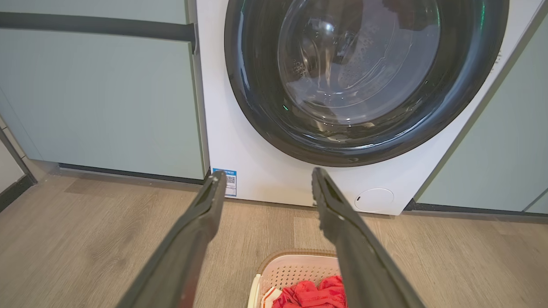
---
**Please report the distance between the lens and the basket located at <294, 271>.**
46.0 centimeters

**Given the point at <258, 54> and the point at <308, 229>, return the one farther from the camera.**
The point at <308, 229>

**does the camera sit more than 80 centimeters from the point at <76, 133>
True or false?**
False

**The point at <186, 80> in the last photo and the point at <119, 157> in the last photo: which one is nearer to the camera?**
The point at <186, 80> in the last photo

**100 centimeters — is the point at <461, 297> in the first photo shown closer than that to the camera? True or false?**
True

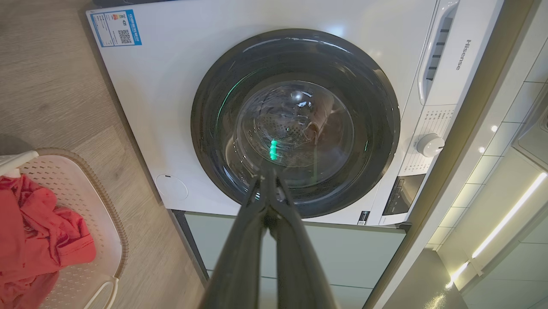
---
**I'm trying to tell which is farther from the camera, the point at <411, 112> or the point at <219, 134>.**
The point at <219, 134>

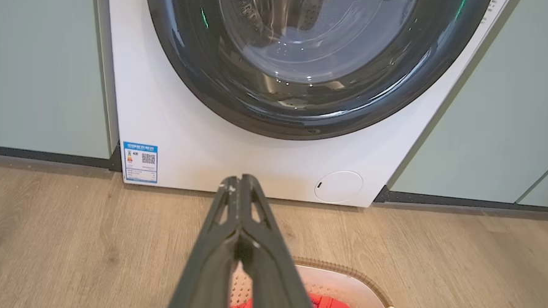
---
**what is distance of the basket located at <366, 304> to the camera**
48.0 centimeters

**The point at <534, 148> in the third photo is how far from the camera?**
77.0 centimeters

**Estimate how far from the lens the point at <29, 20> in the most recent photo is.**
41.8 centimeters

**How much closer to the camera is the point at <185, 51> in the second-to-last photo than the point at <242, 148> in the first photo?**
11.6 centimeters

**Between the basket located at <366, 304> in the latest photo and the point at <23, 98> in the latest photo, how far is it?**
68.6 centimeters

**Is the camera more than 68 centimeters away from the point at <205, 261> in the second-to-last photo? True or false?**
True

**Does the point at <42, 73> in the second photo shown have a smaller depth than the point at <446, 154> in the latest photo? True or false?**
True

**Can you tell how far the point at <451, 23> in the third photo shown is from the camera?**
46.9 centimeters

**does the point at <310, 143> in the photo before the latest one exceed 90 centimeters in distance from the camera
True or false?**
False

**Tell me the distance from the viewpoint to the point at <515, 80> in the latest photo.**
61.7 centimeters

